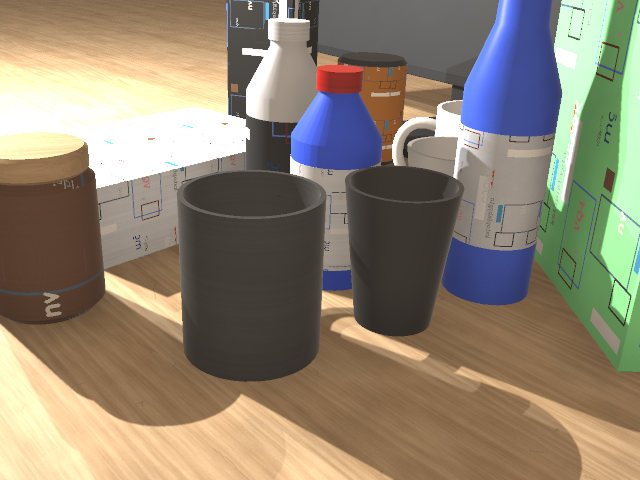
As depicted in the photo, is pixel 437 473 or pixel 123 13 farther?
pixel 123 13

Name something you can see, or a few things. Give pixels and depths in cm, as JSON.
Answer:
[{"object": "cup", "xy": [399, 244], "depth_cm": 39.1}]

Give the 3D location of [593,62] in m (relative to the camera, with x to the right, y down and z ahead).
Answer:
(0.172, -0.112, 0.439)

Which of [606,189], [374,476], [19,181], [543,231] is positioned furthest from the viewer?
[543,231]

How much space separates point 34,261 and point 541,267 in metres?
0.351

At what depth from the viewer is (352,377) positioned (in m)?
0.380

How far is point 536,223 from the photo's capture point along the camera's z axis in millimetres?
453

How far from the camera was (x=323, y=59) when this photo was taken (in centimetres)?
143.7

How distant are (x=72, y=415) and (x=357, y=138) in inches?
9.07

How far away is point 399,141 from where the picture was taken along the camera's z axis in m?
0.624

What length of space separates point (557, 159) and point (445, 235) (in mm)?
147

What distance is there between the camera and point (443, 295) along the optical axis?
1.559 ft

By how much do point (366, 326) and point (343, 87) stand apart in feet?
0.491

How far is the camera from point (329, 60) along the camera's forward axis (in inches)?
56.20

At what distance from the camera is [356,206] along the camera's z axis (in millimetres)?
396

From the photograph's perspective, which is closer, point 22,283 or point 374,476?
point 374,476

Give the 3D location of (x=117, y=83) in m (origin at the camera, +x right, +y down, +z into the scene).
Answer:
(-0.324, -0.251, 1.117)

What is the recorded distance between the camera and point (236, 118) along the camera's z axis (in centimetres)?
66.8
